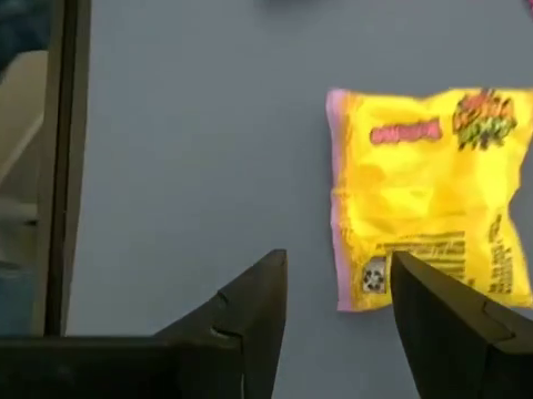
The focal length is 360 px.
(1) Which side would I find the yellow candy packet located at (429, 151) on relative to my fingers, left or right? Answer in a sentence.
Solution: To reach the yellow candy packet located at (429, 151), the hand has to go right.
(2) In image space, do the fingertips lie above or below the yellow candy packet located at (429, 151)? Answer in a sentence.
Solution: In the picture, the fingertips are below the yellow candy packet located at (429, 151).
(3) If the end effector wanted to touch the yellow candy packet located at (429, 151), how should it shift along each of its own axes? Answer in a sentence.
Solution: Using the gripper's own axes, the move from the fingertips to the yellow candy packet located at (429, 151) is 30 millimeters to the right, 29 millimeters up and 25 millimeters forward.
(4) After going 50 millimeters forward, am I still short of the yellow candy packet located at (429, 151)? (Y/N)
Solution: N
